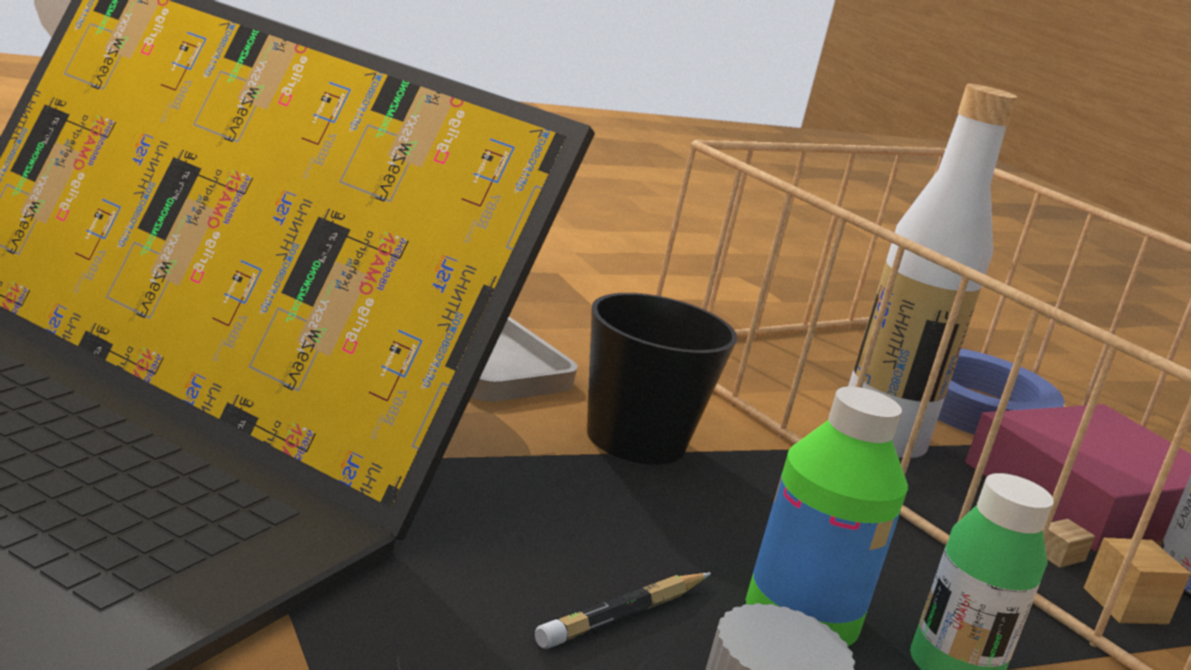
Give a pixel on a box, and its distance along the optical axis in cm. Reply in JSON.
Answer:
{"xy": [1098, 470], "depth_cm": 77.0}

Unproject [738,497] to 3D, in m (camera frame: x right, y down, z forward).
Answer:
(0.080, 0.091, 0.723)

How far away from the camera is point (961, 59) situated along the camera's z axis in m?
4.848

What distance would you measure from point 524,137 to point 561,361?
9.18 inches

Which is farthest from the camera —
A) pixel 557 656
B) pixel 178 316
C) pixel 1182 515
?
pixel 1182 515

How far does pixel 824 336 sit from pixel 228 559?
0.579 meters

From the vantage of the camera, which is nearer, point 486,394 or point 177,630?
point 177,630

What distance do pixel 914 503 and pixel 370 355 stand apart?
340 millimetres

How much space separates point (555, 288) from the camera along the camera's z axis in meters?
0.982

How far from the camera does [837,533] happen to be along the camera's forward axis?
22.63 inches

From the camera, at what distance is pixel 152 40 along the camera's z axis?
2.361 ft

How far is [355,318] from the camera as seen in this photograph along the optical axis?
0.628 metres

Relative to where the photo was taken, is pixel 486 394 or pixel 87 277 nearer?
pixel 87 277

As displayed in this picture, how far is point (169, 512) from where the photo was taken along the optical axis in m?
0.570

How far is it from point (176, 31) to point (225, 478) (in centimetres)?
26.7

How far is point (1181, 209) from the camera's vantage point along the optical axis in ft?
12.715

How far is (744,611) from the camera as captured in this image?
567mm

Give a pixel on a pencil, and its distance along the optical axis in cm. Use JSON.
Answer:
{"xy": [614, 609], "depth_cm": 57.7}

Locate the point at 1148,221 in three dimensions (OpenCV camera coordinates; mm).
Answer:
(1706, -349, 3988)
